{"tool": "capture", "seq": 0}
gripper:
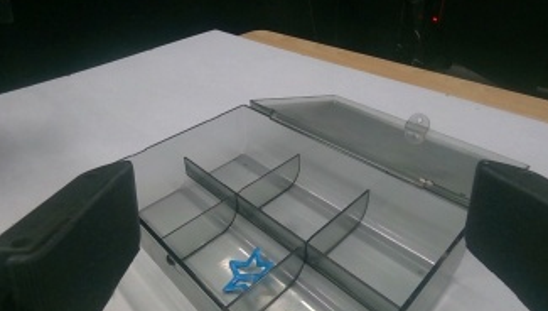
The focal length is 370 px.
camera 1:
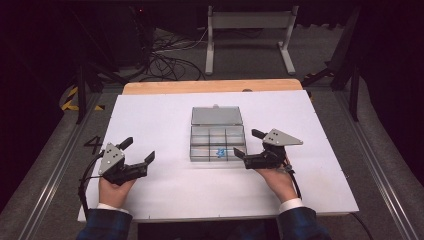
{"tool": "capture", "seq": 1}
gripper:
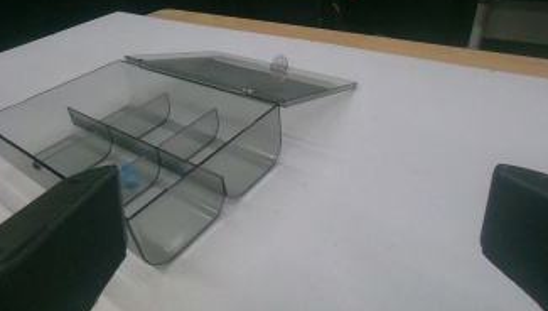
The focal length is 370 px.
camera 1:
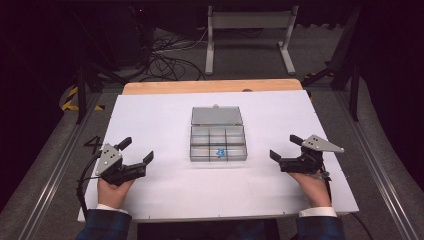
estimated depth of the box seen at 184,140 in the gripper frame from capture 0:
26.3 centimeters
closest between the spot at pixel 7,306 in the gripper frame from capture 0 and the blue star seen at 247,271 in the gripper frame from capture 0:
the spot at pixel 7,306 in the gripper frame from capture 0
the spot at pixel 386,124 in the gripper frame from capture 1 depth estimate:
30.1 centimeters
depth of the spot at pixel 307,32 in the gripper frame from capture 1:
54.9 centimeters
